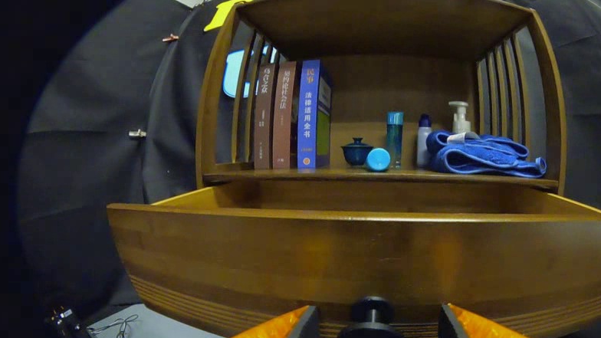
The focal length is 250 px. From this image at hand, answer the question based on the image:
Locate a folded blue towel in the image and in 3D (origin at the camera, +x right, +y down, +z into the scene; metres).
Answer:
(484, 155), at (0.255, -0.033, 0.289)

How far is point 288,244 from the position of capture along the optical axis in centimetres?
14.0

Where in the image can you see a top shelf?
[384,14]

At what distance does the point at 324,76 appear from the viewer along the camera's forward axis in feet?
1.823

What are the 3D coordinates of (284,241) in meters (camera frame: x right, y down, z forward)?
(-0.011, 0.047, 0.140)

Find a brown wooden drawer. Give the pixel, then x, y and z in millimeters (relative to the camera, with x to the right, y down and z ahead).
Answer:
(376, 255), at (40, 54, 123)

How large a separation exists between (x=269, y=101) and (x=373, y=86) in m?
0.293

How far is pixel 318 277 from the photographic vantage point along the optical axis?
0.135 m

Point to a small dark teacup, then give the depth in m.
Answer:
(356,152), 0.533 m

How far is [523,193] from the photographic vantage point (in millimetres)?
256

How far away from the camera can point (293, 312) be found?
0.407 feet

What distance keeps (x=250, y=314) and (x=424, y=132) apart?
513mm

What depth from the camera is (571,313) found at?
7.1 cm

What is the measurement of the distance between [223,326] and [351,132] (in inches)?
22.91

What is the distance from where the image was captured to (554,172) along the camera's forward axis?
0.219 m

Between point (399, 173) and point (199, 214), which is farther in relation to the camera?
point (399, 173)

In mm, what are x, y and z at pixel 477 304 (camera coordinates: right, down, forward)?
(104, 95, 103)

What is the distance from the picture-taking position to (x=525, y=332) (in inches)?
3.39

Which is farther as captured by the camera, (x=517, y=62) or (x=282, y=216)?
(x=517, y=62)

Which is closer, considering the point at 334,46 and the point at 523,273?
the point at 523,273

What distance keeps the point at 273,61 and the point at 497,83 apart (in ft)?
1.790
